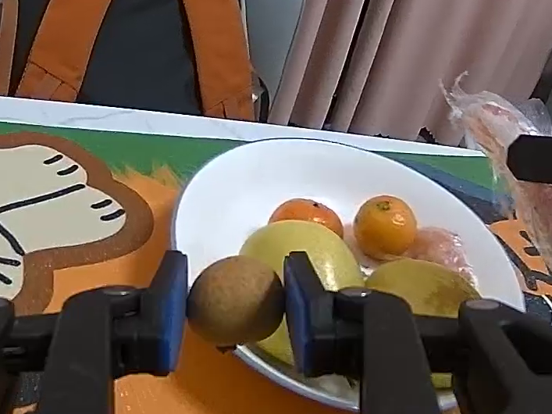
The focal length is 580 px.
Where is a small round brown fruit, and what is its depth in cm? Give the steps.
Pixel: (237, 295)
Edges: (235, 256), (235, 345)
Size in the image = 345 - 256 = 89 px
True size ~ 2.1 cm
Distance = focal length * true size / size in the image = 580 * 2.1 / 89 = 13.7 cm
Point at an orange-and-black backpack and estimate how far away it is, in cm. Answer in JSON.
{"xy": [112, 16], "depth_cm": 63.8}
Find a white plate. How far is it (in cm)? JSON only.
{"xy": [237, 190], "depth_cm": 34.5}
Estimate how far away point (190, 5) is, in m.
0.664
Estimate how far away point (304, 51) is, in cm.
166.1
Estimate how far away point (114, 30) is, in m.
0.633
